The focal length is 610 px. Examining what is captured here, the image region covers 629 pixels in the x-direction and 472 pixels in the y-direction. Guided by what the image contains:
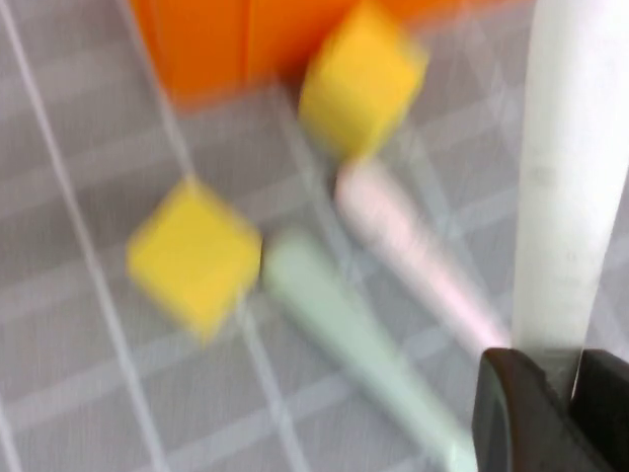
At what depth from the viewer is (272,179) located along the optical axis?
0.933ft

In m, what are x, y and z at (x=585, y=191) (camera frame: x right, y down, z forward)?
(0.047, -0.008, 0.107)

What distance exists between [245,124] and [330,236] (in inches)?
2.65

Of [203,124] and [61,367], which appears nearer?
[61,367]

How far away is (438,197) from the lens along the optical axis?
0.979 feet

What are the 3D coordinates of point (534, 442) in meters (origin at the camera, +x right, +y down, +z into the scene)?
(0.028, 0.027, 0.079)

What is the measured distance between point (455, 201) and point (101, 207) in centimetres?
16.4

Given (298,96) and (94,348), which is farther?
(298,96)

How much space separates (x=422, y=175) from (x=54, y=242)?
17.1 cm

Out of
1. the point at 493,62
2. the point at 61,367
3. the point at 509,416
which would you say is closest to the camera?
the point at 509,416

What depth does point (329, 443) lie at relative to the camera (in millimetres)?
250

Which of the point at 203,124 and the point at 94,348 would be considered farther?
the point at 203,124

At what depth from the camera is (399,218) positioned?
284mm

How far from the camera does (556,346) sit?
0.372 feet

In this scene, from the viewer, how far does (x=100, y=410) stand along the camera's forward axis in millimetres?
240

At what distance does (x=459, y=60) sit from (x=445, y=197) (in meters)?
0.078

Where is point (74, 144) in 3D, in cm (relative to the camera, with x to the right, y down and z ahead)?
(-10.5, -4.0, 26.8)

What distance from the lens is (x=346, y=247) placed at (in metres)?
0.279

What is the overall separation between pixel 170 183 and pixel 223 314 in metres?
0.063

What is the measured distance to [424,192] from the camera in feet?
0.978

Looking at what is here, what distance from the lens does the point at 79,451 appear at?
0.770 ft

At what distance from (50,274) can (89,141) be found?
61 millimetres

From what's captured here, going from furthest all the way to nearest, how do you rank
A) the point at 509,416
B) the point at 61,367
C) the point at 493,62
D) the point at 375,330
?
the point at 493,62 > the point at 375,330 > the point at 61,367 > the point at 509,416
